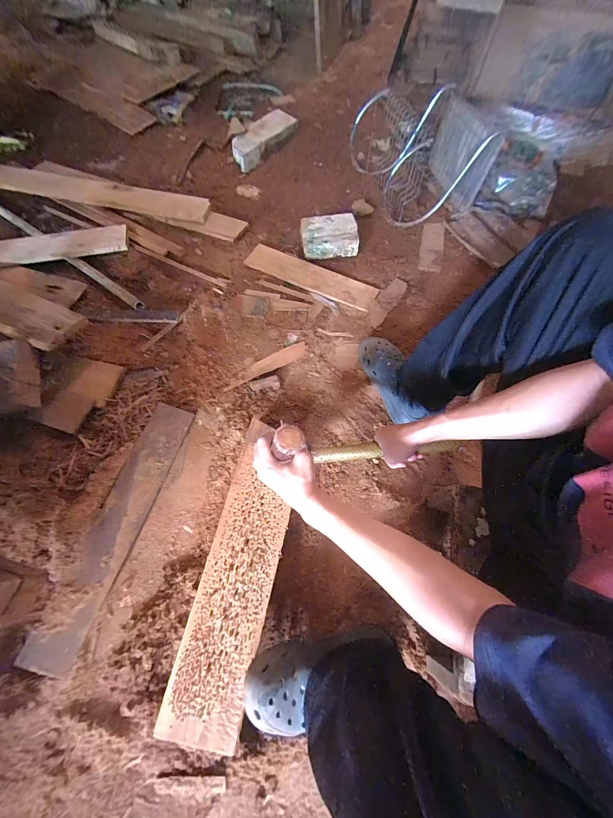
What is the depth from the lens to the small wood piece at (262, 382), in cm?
72.6
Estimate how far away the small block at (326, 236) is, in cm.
92.5
